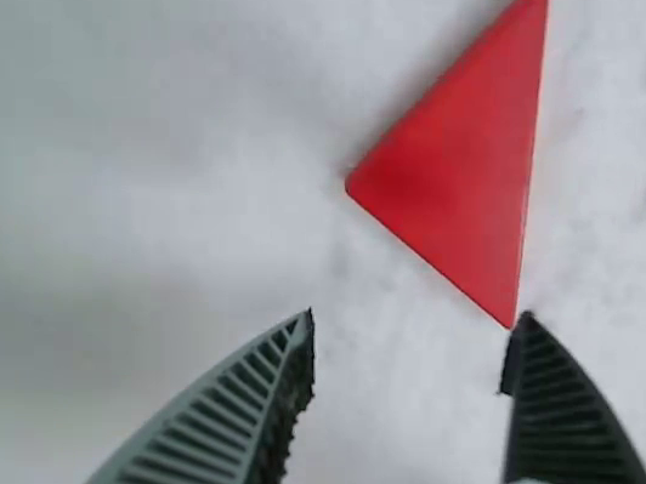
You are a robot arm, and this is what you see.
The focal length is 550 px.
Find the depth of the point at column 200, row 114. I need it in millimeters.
142
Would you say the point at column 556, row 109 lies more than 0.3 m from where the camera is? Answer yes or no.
no
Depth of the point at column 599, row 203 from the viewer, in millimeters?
152
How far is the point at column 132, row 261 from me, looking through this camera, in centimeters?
16.2
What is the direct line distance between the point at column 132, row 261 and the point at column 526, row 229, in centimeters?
11.4
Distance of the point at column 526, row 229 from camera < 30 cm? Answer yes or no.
yes
